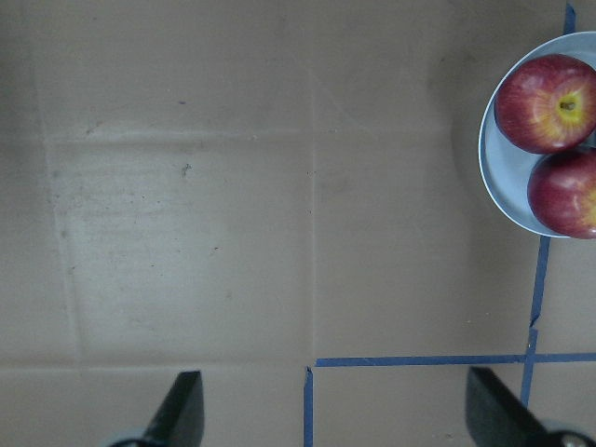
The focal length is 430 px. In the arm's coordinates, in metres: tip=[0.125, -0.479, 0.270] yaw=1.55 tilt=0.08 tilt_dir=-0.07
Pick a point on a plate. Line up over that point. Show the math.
Plate: at (498, 177)
Spot straight below the gripper: (314, 234)
Gap right in the image ~ 0.175 m
Gap up in the image ~ 0.055 m
Image right, in the arm's axes = (cos(yaw), sin(yaw)) = (cos(1.55), sin(1.55)) = (0.021, 1.000)
Image up, in the arm's axes = (-sin(yaw), cos(yaw)) = (-1.000, 0.021)
Move = gap right * image right + gap up * image up = 0.175 * (0.021, 1.000) + 0.055 * (-1.000, 0.021) = (-0.051, 0.176) m
Target = tip + move = (0.125, -0.479) + (-0.051, 0.176) = (0.074, -0.303) m
Length of the move = sqrt((-0.051)**2 + 0.176**2) = 0.183 m
Lined up before moving (within 0.02 m)? 0.183 >= 0.02, so no
